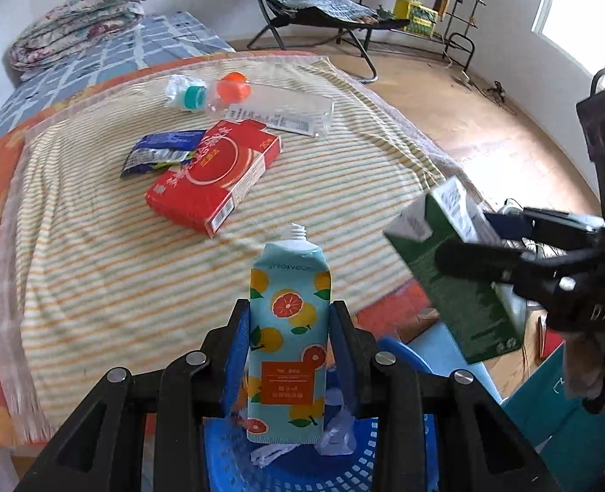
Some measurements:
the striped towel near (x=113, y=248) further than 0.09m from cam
yep

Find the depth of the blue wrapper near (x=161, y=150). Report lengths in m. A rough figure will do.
approximately 0.23m

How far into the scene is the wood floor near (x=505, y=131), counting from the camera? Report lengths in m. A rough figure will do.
approximately 1.30m

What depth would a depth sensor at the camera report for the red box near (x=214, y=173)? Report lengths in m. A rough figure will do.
approximately 0.23m

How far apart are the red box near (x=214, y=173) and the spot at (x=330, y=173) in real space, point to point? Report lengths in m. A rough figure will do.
approximately 0.13m

